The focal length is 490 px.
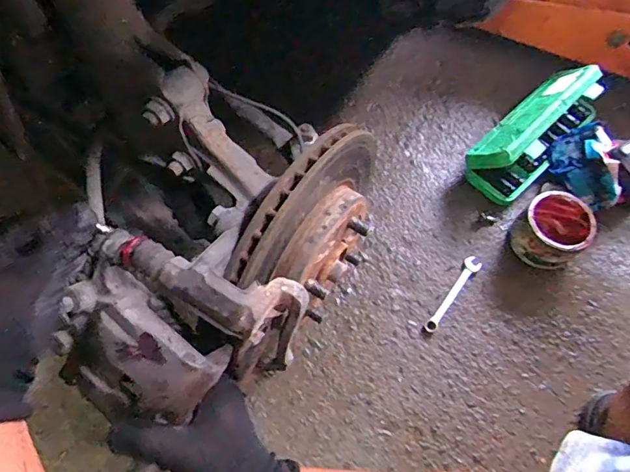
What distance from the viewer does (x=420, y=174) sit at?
0.857 m

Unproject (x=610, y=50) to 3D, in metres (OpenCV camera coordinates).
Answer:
(0.555, -0.349, 0.913)

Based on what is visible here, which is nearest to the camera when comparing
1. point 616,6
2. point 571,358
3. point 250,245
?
point 250,245

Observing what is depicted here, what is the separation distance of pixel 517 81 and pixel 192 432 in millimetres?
850

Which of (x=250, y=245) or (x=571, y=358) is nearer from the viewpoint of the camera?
(x=250, y=245)

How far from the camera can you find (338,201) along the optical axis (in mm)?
408

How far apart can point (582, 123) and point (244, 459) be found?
33.11 inches

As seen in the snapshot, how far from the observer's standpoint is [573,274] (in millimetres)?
784

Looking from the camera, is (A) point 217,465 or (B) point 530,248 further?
(B) point 530,248

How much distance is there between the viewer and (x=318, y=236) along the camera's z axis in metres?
0.387

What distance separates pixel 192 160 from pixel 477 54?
741 mm

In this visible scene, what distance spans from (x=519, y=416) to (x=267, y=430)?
358mm

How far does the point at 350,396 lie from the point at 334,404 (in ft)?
0.084

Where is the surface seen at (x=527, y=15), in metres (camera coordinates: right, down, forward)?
(0.420, -0.437, 0.961)

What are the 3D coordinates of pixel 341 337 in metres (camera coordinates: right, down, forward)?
(0.040, 0.153, 0.733)

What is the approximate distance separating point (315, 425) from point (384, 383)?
11.5 centimetres

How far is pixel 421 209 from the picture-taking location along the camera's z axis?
83.0 centimetres

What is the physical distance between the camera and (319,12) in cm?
67.1

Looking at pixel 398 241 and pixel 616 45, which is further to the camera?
pixel 616 45

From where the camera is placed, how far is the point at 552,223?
80.3cm

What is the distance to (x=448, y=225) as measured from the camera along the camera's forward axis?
82.1cm

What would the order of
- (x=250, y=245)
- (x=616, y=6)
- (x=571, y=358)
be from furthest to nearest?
(x=616, y=6), (x=571, y=358), (x=250, y=245)

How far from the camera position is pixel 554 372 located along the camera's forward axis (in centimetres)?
72.2
